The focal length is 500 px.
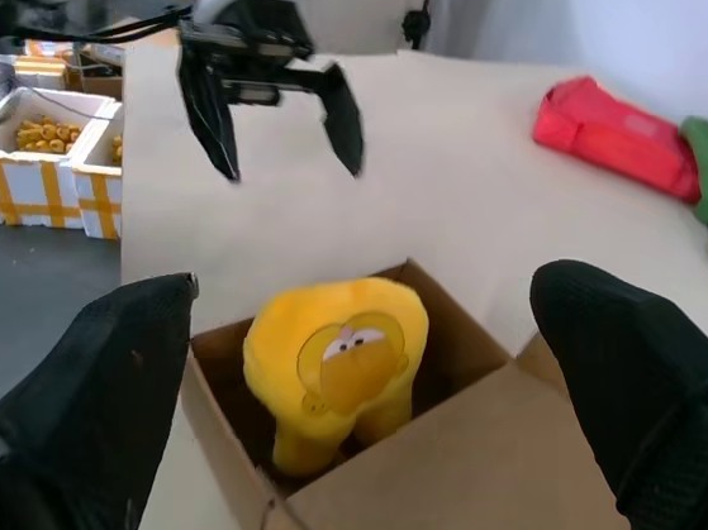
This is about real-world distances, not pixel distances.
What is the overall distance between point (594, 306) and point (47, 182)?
148.2 cm

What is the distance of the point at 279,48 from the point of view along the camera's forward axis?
259 millimetres

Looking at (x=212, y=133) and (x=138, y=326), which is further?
(x=212, y=133)

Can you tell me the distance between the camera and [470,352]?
0.894 feet

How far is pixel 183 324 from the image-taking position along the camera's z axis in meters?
0.095

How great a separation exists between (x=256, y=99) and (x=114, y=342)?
251 mm

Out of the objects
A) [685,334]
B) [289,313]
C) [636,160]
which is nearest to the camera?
[685,334]

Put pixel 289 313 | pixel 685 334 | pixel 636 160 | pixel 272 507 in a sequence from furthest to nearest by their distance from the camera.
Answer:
pixel 636 160, pixel 289 313, pixel 272 507, pixel 685 334

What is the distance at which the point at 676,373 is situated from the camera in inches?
2.44

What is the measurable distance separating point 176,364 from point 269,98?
239mm

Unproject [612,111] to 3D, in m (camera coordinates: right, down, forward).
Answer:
(0.337, -0.201, 0.650)

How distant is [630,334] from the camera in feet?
0.230

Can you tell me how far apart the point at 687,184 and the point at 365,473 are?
56.0 cm

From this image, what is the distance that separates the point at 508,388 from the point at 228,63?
217 millimetres

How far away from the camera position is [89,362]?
0.062 meters

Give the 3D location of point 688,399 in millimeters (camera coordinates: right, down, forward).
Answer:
(40, 16, 60)

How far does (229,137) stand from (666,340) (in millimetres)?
229

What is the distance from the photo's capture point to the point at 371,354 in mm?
225

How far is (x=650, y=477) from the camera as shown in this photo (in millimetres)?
67

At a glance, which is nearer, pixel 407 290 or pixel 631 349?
pixel 631 349

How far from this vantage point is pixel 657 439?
0.065 metres

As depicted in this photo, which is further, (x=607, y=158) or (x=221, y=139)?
(x=607, y=158)

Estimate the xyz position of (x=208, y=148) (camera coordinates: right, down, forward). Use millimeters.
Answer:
(-76, -61, 260)
